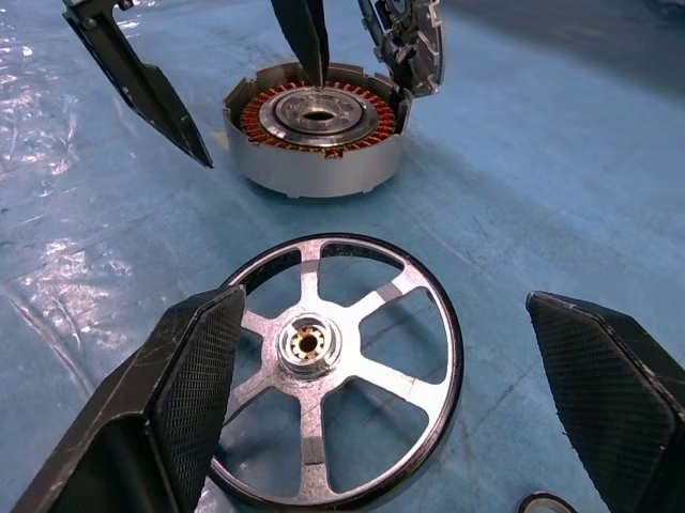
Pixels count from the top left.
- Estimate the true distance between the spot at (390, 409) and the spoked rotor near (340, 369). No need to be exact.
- They're about 3 centimeters apart.
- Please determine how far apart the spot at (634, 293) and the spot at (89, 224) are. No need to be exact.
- Straight line: 25 centimeters.
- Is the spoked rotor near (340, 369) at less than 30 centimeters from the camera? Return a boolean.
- true
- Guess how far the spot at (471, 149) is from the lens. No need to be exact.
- The camera is 25 centimeters from the spot at (471, 149).
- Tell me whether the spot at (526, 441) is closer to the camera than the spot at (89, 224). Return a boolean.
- true
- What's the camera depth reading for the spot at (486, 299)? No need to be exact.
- Estimated at 17 centimeters.
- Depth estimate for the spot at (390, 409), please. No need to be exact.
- 14 centimeters or so.
